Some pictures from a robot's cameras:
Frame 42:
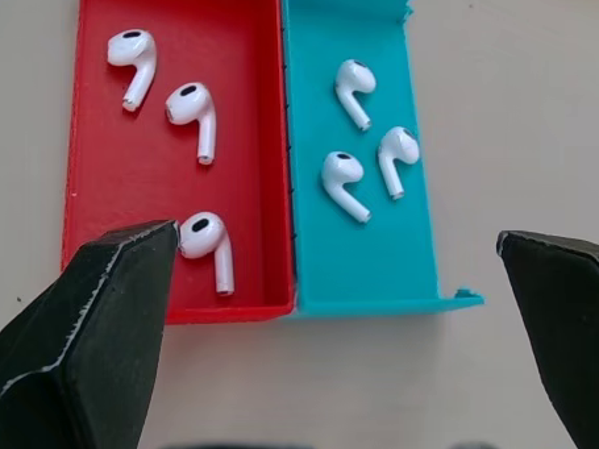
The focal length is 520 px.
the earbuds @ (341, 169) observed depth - 21 centimeters
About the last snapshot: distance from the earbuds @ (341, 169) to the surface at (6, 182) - 12 centimeters
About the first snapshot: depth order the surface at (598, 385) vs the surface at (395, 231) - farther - the surface at (395, 231)
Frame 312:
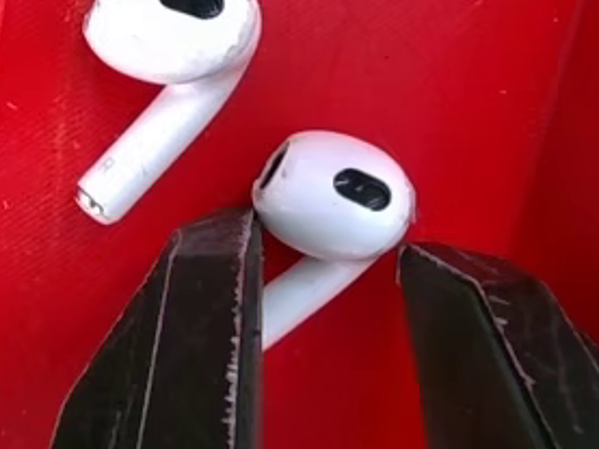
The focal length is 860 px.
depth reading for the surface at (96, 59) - 10 centimeters
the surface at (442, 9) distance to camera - 11 centimeters
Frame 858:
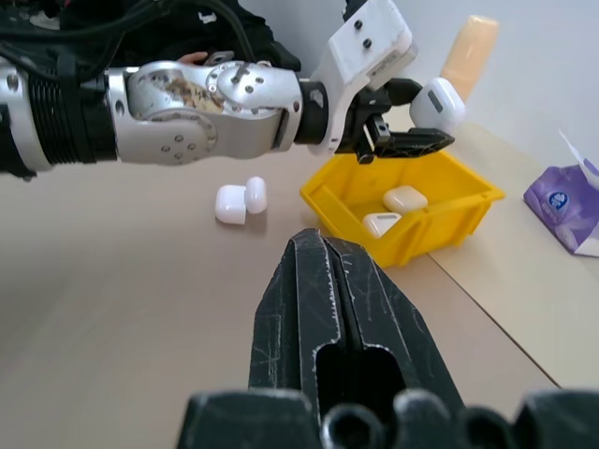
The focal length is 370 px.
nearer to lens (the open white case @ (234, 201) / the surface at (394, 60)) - the surface at (394, 60)
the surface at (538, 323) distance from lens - 34 centimeters
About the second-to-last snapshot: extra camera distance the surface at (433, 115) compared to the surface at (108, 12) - 2 centimeters
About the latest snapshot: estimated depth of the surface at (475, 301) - 35 centimeters
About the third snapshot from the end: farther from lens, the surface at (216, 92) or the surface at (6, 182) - the surface at (216, 92)
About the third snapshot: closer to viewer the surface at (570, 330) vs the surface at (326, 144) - the surface at (326, 144)
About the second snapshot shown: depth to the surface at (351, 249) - 10 centimeters
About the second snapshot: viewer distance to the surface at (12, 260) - 10 centimeters
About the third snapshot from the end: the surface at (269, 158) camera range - 20 centimeters
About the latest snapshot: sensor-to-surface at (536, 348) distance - 32 centimeters
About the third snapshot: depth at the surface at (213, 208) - 39 centimeters
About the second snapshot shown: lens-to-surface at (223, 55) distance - 9 centimeters
